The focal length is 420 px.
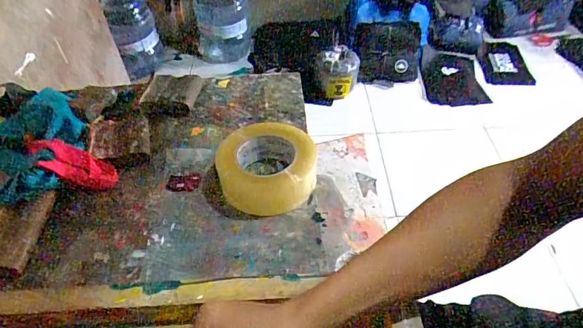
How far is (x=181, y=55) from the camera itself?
1.953m

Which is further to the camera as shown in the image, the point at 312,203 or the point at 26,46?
the point at 26,46

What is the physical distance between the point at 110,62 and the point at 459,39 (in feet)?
4.686

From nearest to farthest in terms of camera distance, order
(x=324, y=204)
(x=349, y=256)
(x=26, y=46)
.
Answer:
(x=349, y=256) < (x=324, y=204) < (x=26, y=46)

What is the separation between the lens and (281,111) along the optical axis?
68.8 cm

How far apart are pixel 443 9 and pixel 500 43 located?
0.279 metres

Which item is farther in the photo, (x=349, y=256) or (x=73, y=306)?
(x=349, y=256)

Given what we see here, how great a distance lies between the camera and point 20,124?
609 mm

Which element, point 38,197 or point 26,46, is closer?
point 38,197

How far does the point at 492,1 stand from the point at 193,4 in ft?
4.114

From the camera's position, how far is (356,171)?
57.3cm

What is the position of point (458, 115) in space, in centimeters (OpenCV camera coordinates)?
(62.2, -18.1, 159.4)

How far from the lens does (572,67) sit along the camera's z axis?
1.739 m

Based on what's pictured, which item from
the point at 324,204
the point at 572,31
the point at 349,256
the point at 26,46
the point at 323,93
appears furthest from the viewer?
the point at 572,31

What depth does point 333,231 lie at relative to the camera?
20.07 inches

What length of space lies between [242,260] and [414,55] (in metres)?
1.480

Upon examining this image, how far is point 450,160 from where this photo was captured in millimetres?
1622

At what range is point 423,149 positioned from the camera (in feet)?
5.178

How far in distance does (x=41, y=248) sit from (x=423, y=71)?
1611 millimetres

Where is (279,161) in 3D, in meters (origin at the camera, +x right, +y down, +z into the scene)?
(-0.018, -0.004, 0.583)

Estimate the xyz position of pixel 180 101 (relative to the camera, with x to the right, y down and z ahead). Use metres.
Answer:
(-0.186, -0.104, 0.690)

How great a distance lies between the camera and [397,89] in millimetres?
1711

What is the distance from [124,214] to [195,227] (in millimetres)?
102
